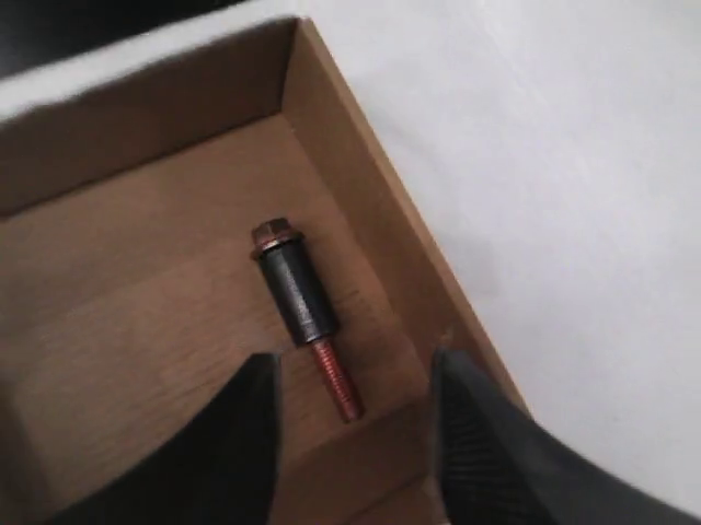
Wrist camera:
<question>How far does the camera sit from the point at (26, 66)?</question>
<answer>Estimated at 19.3 cm.</answer>
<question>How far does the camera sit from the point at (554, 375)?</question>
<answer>Estimated at 20.1 cm.</answer>
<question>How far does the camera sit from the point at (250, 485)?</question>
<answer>Estimated at 8.8 cm.</answer>
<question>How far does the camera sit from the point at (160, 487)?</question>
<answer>Estimated at 6.9 cm.</answer>
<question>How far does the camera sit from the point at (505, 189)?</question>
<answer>Estimated at 21.6 cm.</answer>
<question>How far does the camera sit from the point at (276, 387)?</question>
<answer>Estimated at 10.6 cm.</answer>
